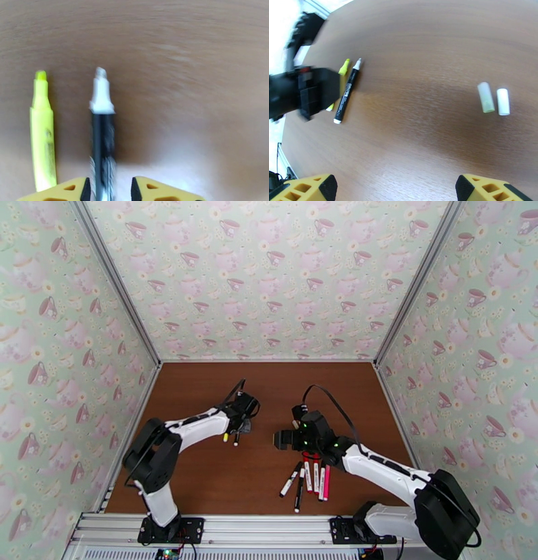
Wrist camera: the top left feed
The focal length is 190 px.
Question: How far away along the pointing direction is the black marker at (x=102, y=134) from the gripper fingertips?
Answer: Approximately 3.2 cm.

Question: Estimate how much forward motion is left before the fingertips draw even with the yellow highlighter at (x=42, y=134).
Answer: Around 3.2 cm forward.

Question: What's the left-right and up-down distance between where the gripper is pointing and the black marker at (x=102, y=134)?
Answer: Move 0.9 cm to the left and 0.5 cm up.

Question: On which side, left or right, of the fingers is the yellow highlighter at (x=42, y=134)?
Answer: The answer is left.

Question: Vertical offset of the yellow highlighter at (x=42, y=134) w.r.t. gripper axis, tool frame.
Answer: About 0.4 cm up.

